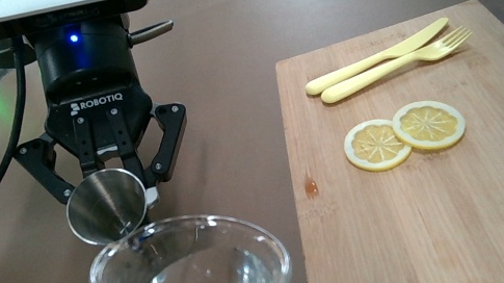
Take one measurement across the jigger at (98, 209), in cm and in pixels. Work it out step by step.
Actual size ≈ 5.2 cm
Opposite edges: (69, 224), (143, 187)
Size in the image = sqrt((143 - 69)^2 + (224 - 187)^2) = 83 px
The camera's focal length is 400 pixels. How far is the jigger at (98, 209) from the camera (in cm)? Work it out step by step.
Distance = focal length * actual size / size in the image = 400 * 5.2 / 83 = 25.1 cm
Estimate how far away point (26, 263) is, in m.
0.45
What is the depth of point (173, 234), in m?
0.17
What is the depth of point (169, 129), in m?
0.33
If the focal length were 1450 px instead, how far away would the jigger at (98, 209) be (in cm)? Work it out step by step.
Distance = focal length * actual size / size in the image = 1450 * 5.2 / 83 = 90.8 cm
